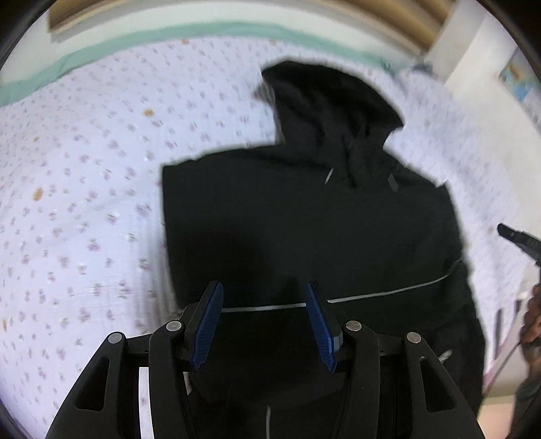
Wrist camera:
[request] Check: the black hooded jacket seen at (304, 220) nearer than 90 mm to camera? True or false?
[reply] False
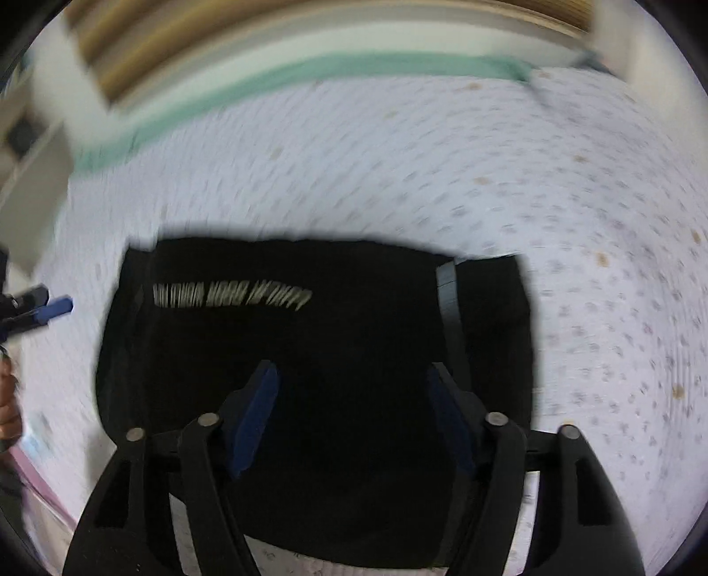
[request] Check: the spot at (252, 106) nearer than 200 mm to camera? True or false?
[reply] False
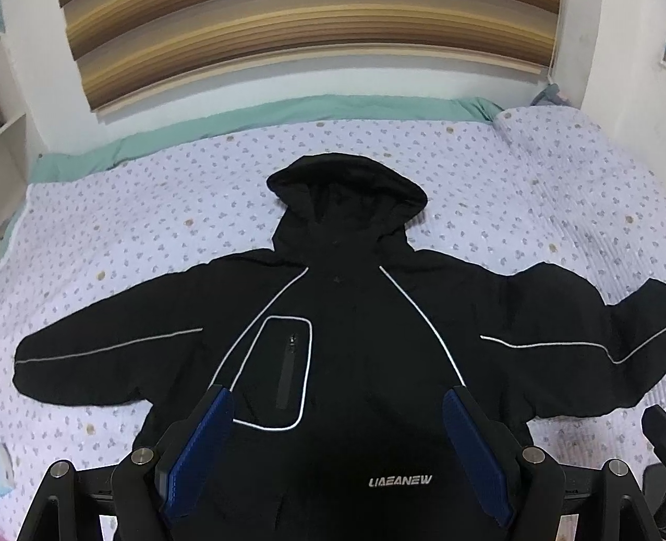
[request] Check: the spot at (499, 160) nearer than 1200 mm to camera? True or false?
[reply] True
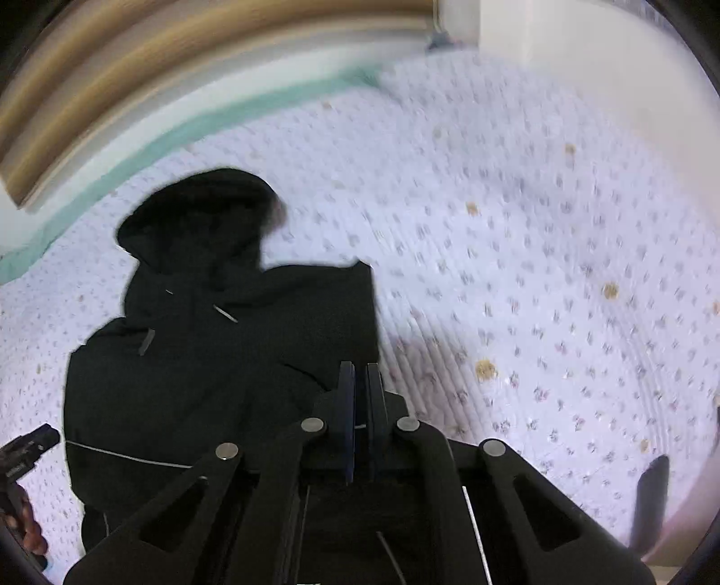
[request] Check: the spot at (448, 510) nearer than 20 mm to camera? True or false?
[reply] False
